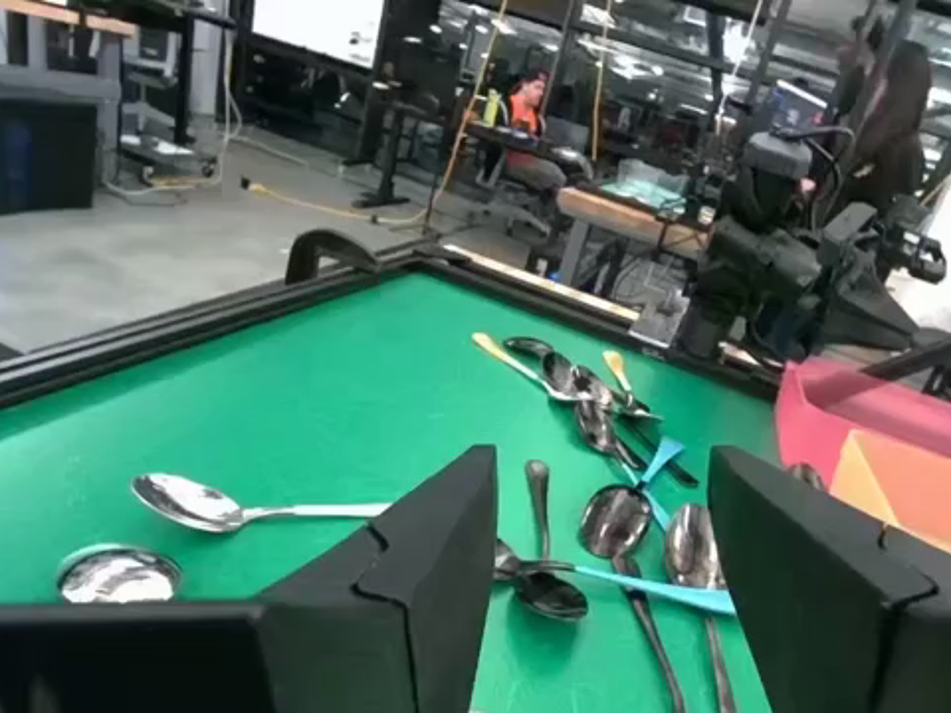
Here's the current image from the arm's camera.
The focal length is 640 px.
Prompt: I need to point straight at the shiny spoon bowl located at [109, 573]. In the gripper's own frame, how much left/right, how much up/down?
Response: Left 18.8 cm, down 11.4 cm

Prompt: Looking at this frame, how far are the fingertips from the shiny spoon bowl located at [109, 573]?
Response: Approx. 24.9 cm

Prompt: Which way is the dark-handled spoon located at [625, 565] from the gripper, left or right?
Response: Right

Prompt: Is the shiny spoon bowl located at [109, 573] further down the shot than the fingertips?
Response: Yes

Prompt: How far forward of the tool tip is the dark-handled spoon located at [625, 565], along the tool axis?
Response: Approx. 21.2 cm

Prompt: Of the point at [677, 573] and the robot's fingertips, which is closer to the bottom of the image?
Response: The point at [677, 573]

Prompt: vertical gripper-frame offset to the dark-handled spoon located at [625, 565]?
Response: Down 18.1 cm

